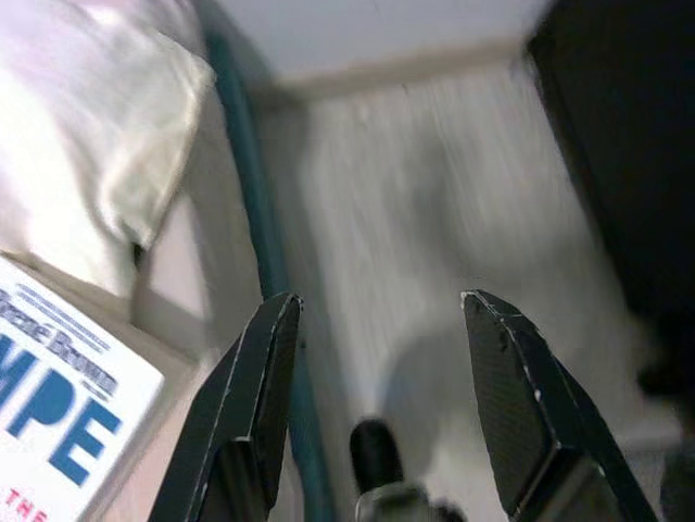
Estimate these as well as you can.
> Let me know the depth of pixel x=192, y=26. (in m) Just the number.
0.414
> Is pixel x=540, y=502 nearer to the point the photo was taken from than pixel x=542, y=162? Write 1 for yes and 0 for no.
1
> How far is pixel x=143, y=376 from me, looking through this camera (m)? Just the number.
0.252
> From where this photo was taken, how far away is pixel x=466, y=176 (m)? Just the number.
0.756
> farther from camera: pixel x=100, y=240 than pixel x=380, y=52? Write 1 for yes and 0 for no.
0
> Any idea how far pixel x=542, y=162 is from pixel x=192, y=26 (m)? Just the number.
0.594
